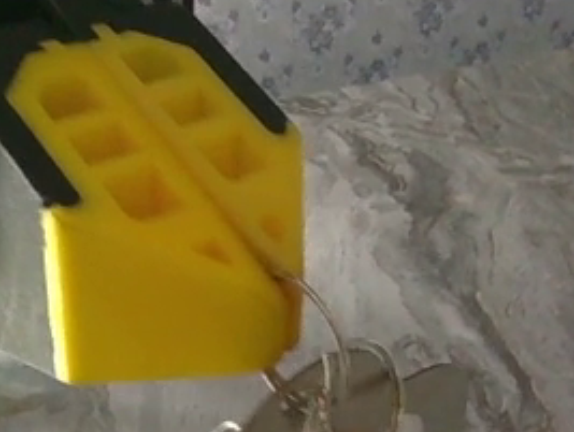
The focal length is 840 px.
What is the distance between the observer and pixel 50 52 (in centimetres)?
14.4

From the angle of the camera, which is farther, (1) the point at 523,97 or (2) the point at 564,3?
(2) the point at 564,3

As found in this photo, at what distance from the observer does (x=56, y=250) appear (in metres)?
0.122

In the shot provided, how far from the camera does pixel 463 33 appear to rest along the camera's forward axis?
87.9cm

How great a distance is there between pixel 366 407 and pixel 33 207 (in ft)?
0.201

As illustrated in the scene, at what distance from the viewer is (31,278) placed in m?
0.133

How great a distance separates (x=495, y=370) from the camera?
20.61 inches

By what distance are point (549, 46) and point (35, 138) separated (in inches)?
34.63

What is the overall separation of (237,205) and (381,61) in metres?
0.747

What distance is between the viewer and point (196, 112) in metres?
0.151

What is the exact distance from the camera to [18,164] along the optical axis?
0.125 meters

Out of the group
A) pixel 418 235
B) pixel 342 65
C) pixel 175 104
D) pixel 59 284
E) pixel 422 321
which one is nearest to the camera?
pixel 59 284

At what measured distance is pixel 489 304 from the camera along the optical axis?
22.43 inches

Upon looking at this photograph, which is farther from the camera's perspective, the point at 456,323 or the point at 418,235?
the point at 418,235

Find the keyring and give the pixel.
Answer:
(312, 329)

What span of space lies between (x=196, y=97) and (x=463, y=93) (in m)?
0.663

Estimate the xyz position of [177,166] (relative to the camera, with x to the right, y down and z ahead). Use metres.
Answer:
(-0.018, -0.008, 0.136)

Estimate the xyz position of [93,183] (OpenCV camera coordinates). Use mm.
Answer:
(-30, -5, 127)
